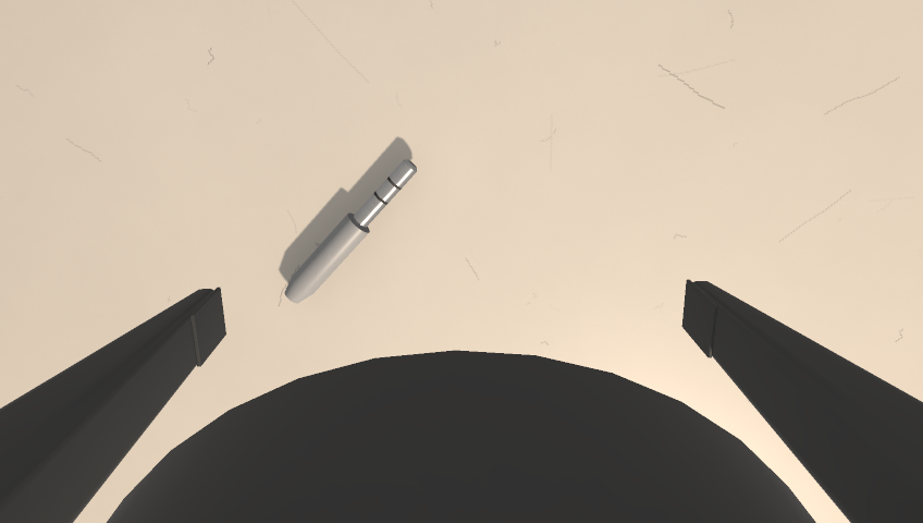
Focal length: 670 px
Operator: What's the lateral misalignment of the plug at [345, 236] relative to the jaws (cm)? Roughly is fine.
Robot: In the left-right direction, the plug at [345, 236] is displaced from the claw by 4 centimeters to the left.
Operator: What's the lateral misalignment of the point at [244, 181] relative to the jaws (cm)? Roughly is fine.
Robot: In the left-right direction, the point at [244, 181] is displaced from the claw by 8 centimeters to the left.
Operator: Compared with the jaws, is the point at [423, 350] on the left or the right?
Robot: With respect to the fingers, the point at [423, 350] is located on the left.
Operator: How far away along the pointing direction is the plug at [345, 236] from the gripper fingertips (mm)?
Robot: Measured along the approach axis, the fingertips are short of the plug at [345, 236] by 98 millimeters.
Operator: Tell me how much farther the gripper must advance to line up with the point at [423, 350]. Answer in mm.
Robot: The forward offset of the point at [423, 350] from the gripper's fingertips along the gripper's axis is 108 millimeters.
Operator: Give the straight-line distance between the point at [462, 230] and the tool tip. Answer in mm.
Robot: The straight-line distance between the gripper tips and the point at [462, 230] is 108 millimeters.
